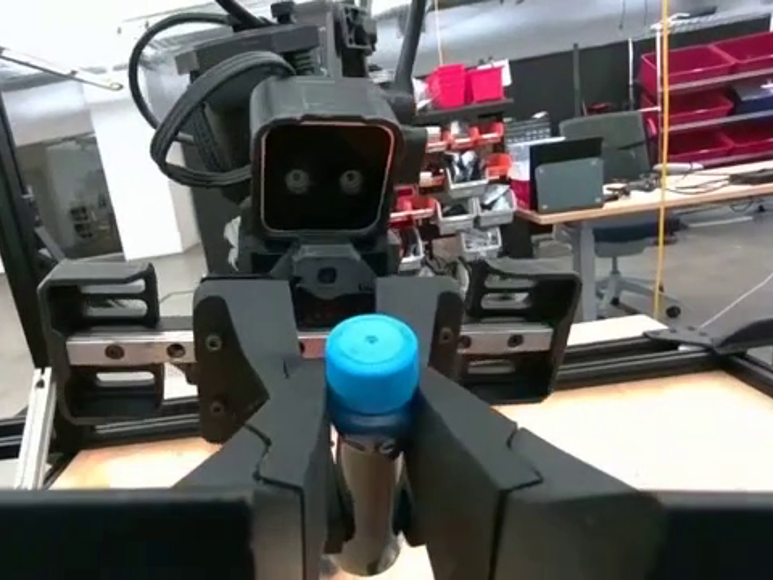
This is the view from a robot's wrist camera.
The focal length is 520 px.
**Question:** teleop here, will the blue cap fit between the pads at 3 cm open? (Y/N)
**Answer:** Y

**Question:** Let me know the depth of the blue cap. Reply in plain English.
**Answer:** Along the camera's viewing axis, the blue cap is 8.6 cm out.

